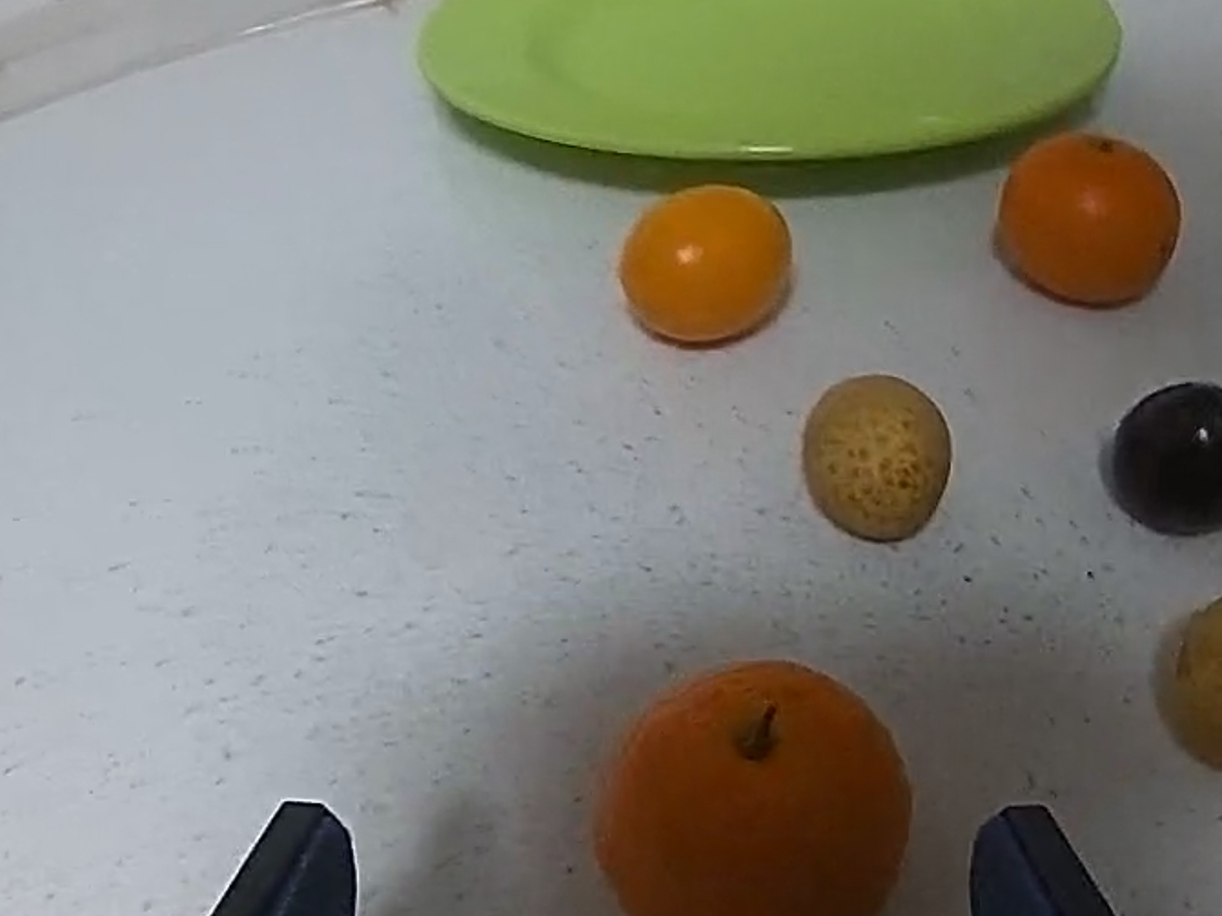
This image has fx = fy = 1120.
[request] Which is physically smaller: the orange at pixel (751, 813), or the small tan fruit at pixel (873, 452)?
[reply] the small tan fruit
[request] Is the small tan fruit at pixel (873, 452) on the right-hand or left-hand side of the green plate at pixel (680, 31) in this picture?
[reply] right
[request] Answer farther or closer: relative to the camera, which way must the small tan fruit at pixel (873, 452) move to reach the green plate at pixel (680, 31)?
[reply] farther
[request] In camera-relative terms, what left/right, up/down and forward/back movement carries the orange at pixel (751, 813) to the position of the green plate at pixel (680, 31)?
[reply] left: 0.004 meters, up: 0.194 meters, forward: 0.216 meters
[request] Which way in the image, up or down, should the robot move the small tan fruit at pixel (873, 452) to put it at the orange at pixel (751, 813)?
[reply] down
